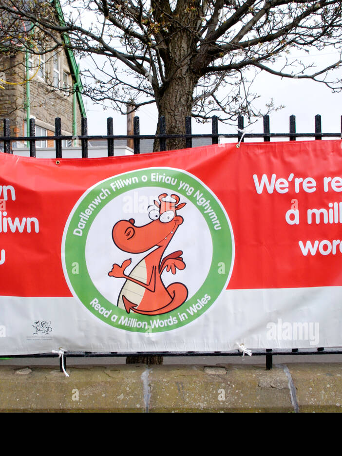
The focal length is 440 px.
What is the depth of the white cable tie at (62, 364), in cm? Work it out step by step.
Edge pixels: (55, 350), (68, 377)
Physical size ~ 20.3 cm
Size in the image = sqrt((68 - 55)**2 + (377 - 350)**2) = 30 px
Depth = focal length * physical size / size in the image = 440 * 20.3 / 30 = 297.7 cm
